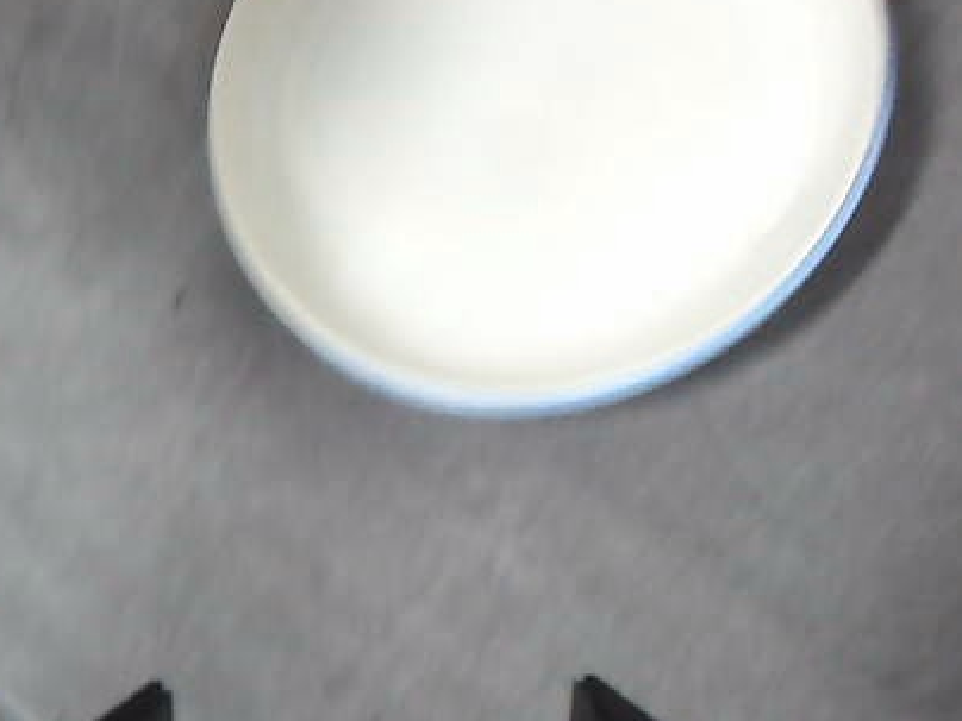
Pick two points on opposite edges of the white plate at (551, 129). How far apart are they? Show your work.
Physical size: about 20.1 cm
Edge pixels: (210, 153), (879, 153)
Size in pixels = 879 - 210 = 669 px
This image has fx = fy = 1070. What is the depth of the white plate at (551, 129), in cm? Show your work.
Depth = focal length * physical size / size in pixels = 1070 * 20.1 / 669 = 32.1 cm
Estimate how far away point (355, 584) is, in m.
0.338
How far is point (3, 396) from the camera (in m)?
0.401
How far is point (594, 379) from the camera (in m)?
0.309
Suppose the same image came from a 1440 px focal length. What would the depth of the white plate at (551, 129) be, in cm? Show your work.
Depth = focal length * physical size / size in pixels = 1440 * 20.1 / 669 = 43.3 cm
